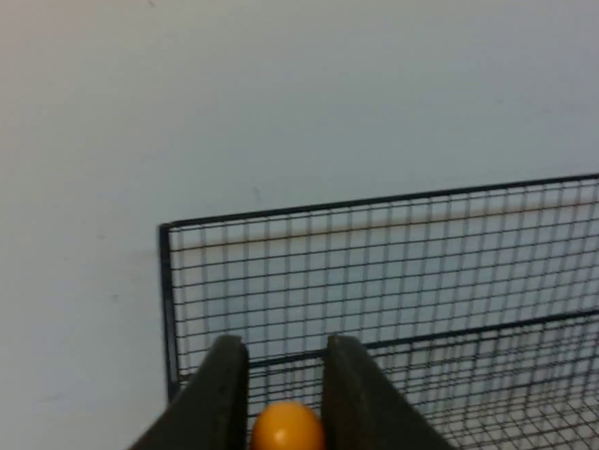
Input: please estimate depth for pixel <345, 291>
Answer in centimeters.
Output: 46.4 cm
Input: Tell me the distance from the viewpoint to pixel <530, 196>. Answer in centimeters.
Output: 46.6 cm
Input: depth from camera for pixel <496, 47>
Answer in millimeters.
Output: 400 mm
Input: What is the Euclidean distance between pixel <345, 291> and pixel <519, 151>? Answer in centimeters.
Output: 15.8 cm
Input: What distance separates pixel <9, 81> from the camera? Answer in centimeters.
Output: 33.8 cm
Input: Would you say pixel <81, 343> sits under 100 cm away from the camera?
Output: yes
